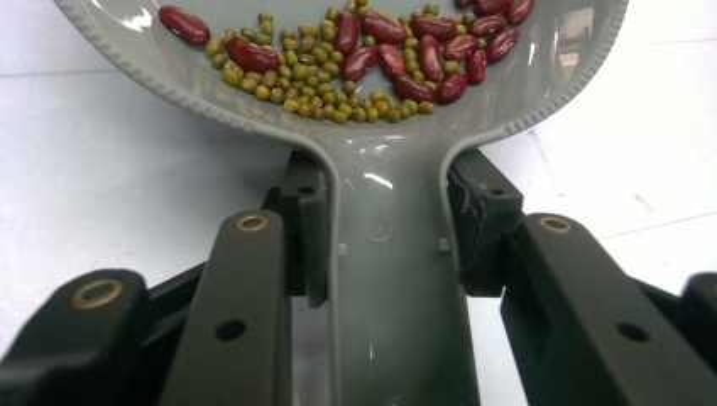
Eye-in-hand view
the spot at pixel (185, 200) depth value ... 11.7 cm.
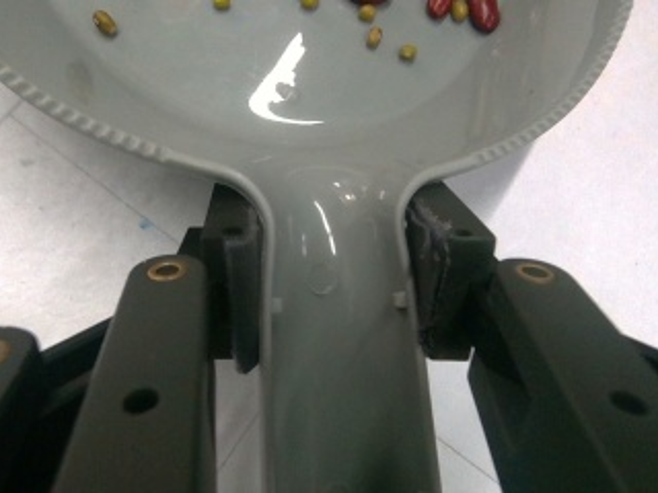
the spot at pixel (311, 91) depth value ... 11.1 cm.
